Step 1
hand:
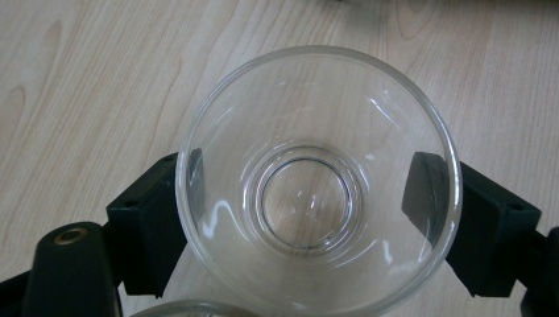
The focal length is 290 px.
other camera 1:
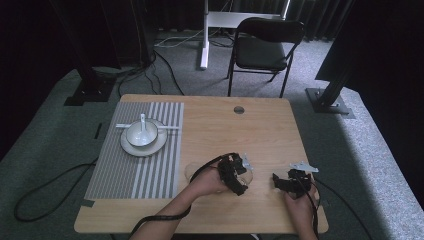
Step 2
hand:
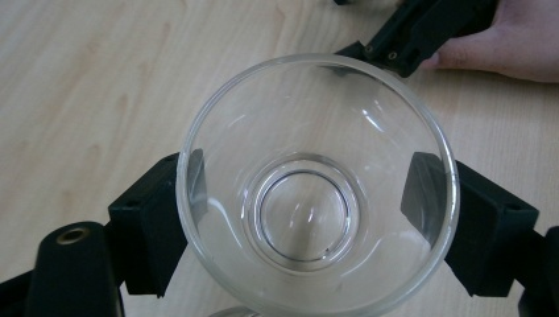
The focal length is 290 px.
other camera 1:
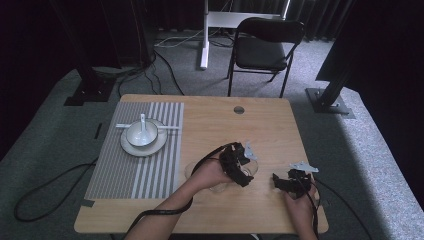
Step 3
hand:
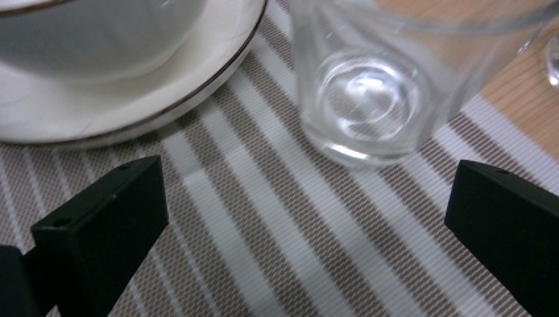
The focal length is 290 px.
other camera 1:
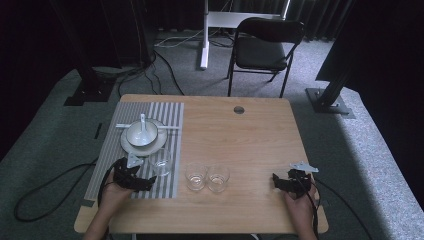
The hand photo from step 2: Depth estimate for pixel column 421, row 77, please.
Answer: 0.235m
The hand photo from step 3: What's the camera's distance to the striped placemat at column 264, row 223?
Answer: 0.128m
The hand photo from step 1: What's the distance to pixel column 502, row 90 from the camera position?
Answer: 0.164m
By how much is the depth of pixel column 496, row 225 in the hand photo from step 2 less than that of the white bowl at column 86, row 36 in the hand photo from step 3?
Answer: 0.032m
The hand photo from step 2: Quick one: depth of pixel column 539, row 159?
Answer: 0.207m
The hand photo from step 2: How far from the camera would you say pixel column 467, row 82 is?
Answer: 0.230m
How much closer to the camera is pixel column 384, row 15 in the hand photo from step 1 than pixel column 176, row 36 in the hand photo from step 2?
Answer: 0.091m
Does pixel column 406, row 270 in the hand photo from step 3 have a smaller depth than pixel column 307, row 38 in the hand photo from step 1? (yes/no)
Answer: Yes
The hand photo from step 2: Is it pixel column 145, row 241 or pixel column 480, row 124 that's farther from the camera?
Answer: Pixel column 480, row 124
